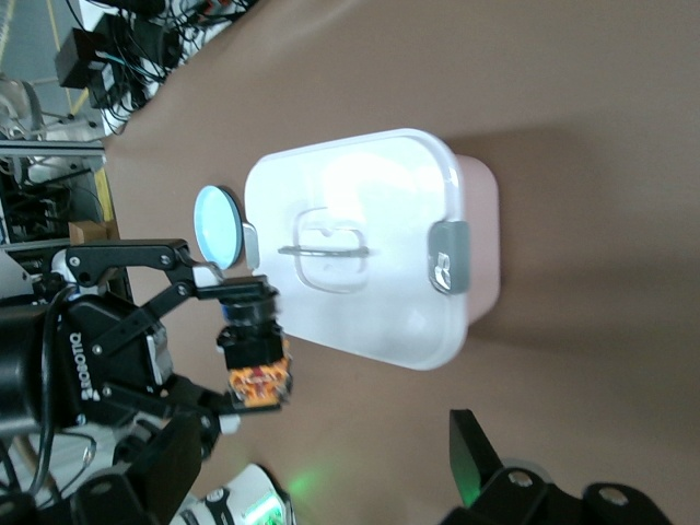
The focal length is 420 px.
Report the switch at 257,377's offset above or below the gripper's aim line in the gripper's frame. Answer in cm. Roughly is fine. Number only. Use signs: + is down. 4
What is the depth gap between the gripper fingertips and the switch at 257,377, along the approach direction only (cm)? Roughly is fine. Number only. 14
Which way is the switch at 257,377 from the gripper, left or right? left
